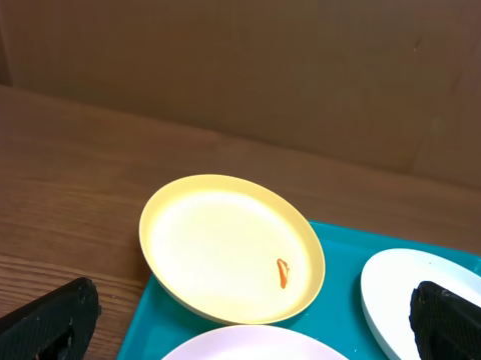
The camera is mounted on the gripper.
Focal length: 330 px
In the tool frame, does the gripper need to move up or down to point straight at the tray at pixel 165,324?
down
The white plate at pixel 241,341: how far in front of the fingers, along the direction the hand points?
9.3 cm
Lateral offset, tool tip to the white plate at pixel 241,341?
left by 1.0 cm
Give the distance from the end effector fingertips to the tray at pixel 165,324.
19.4 cm
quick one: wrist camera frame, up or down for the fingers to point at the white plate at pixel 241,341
down
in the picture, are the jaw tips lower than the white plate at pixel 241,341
no
